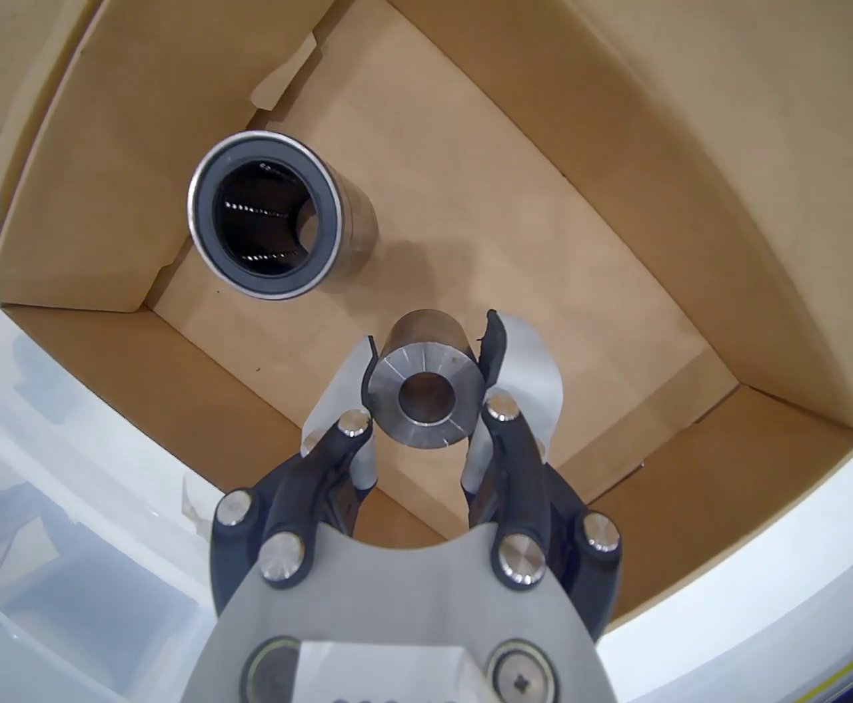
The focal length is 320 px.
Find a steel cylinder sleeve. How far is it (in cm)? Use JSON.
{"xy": [276, 223], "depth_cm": 14.3}
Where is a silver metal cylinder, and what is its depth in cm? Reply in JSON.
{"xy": [424, 387], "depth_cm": 10.3}
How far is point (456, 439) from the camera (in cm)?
10.2
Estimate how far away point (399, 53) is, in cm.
13.9
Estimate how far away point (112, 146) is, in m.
0.115
